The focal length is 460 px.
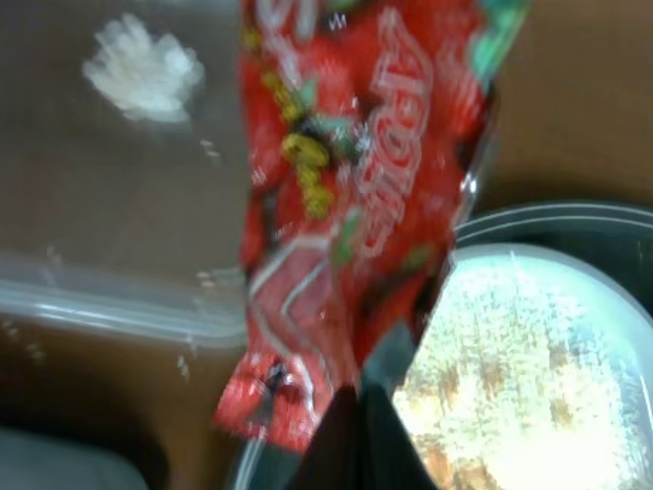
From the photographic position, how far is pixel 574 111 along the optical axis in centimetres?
26.2

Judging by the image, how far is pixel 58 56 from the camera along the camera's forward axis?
0.909 feet

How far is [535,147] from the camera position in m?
0.260

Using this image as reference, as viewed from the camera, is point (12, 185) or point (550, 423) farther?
point (12, 185)

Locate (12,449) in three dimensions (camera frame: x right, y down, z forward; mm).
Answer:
(-160, 105, 249)

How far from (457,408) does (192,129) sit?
208 millimetres

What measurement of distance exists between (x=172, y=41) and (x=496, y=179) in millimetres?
204

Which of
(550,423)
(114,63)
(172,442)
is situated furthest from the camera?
(114,63)

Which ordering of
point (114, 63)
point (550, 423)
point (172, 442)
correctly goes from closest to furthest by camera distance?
point (550, 423)
point (172, 442)
point (114, 63)

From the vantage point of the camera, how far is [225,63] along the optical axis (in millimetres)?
272

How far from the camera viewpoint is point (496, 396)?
0.730 feet

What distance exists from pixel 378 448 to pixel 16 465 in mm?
259

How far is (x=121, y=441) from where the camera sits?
24.8cm

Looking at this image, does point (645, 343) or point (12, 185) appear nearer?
point (645, 343)

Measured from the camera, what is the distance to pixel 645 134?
0.259 metres

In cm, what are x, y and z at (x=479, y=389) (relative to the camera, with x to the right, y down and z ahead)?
(7.7, 7.2, 22.4)

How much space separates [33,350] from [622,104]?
0.361 m

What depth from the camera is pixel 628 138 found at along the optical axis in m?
0.259

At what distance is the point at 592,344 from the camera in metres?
0.232

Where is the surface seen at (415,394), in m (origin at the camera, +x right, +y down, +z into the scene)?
(0.045, 0.076, 0.231)

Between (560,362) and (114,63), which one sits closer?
(560,362)

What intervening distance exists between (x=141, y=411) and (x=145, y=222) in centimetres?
10.0

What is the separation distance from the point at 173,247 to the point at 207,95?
0.089m
